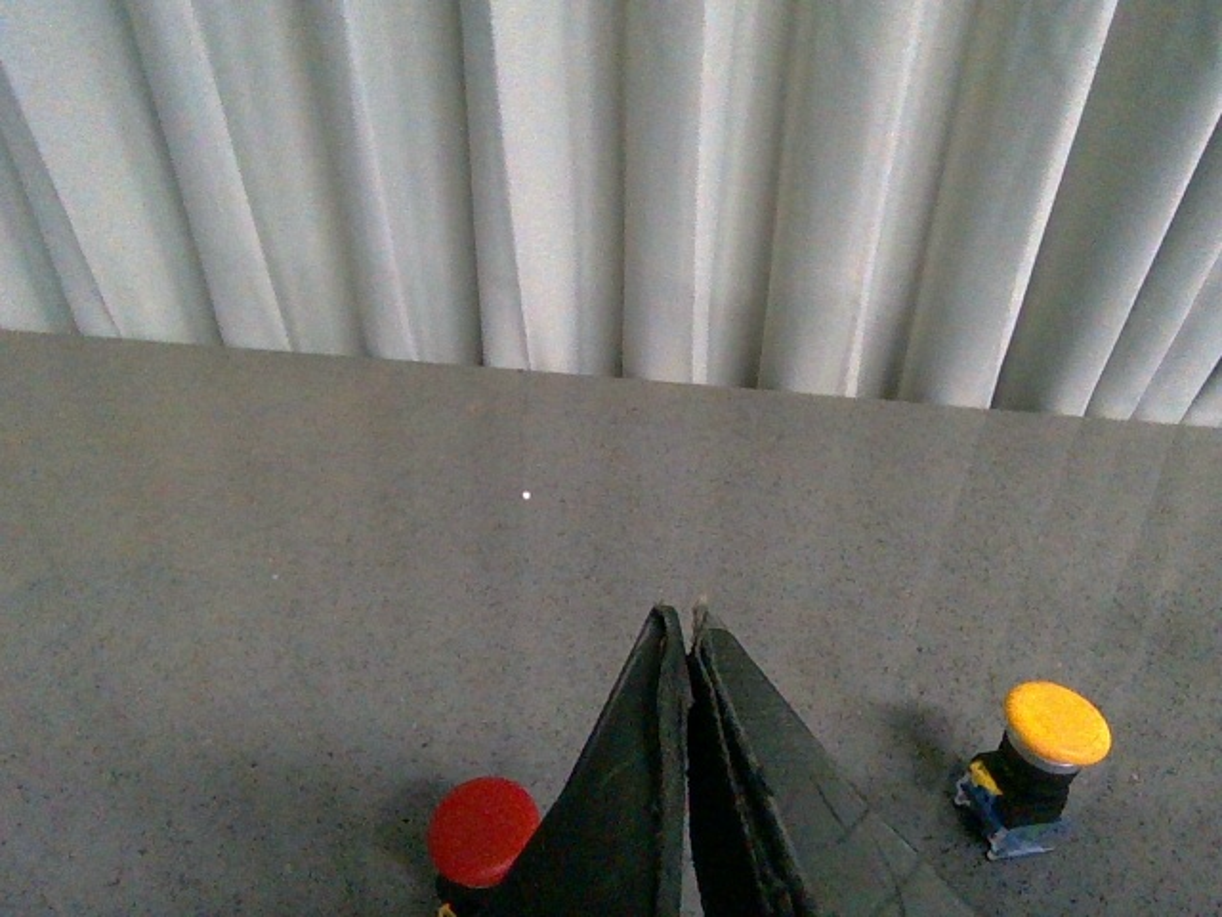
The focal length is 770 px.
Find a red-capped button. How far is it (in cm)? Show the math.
Position in the image: (480, 831)
Endpoints: (446, 879), (510, 782)
Span in the image = sqrt((510 - 446)^2 + (879 - 782)^2) = 116 px
Real span: about 3.7 cm
Distance = focal length * real span / span in the image = 770 * 3.7 / 116 = 24.6 cm
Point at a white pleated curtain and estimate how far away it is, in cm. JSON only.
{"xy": [611, 191], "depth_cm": 66.1}
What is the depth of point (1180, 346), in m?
0.641
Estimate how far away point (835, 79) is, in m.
0.567
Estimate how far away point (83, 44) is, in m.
0.633
